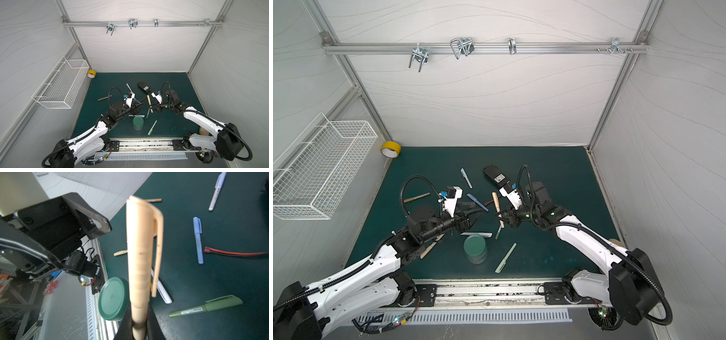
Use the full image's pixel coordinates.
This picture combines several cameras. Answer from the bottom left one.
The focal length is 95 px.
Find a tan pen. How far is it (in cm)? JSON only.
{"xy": [139, 259], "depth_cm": 4.9}
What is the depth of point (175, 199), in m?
0.378
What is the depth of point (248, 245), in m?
0.201
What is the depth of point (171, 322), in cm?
21.8
